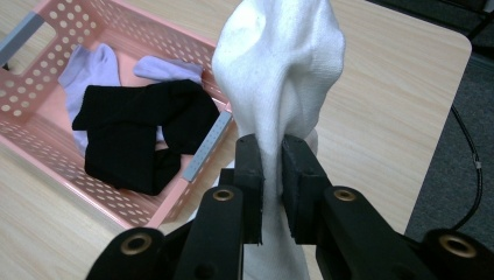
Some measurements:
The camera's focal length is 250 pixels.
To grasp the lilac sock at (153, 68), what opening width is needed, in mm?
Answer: ~30 mm.
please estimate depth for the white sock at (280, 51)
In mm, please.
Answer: ~91 mm.
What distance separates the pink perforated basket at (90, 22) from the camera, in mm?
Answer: ~378 mm.
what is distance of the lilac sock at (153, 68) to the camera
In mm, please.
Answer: ~347 mm.
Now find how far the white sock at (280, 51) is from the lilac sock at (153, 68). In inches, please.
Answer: ~11.8 in.
